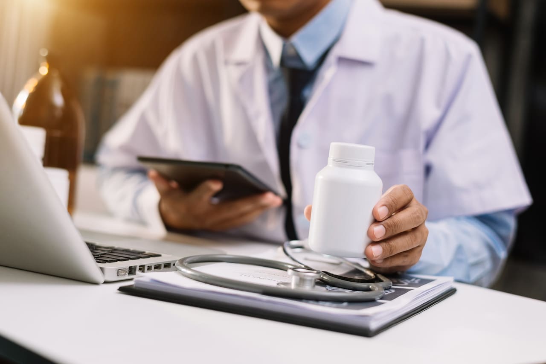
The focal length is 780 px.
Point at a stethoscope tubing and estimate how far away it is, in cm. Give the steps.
Pixel: (266, 288)
Endpoints: (175, 264), (378, 298)
Span in pixels = √((378 − 175)² + (298 − 264)²) = 206 px
Real span ≈ 18.1 cm
Distance from the camera = focal length × real span / span in pixels = 780 × 18.1 / 206 = 68.5 cm
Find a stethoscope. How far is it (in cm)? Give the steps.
Pixel: (297, 275)
Endpoints: (175, 265), (391, 284)
Span in pixels = √((391 − 175)² + (284 − 265)²) = 217 px
Real span ≈ 19.9 cm
Distance from the camera = focal length × real span / span in pixels = 780 × 19.9 / 217 = 71.5 cm
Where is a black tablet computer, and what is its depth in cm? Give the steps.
Pixel: (207, 171)
Endpoints: (137, 158), (278, 193)
Span in pixels = √((278 − 137)² + (193 − 158)²) = 145 px
Real span ≈ 19.2 cm
Distance from the camera = focal length × real span / span in pixels = 780 × 19.2 / 145 = 103.3 cm
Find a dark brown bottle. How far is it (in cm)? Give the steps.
Pixel: (54, 118)
Endpoints: (41, 50), (72, 211)
Span in pixels = √((72 − 41)² + (211 − 50)²) = 164 px
Real span ≈ 24.8 cm
Distance from the camera = focal length × real span / span in pixels = 780 × 24.8 / 164 = 118.0 cm
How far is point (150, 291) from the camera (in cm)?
70.3
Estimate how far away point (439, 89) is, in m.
1.27
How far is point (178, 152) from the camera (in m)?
1.41
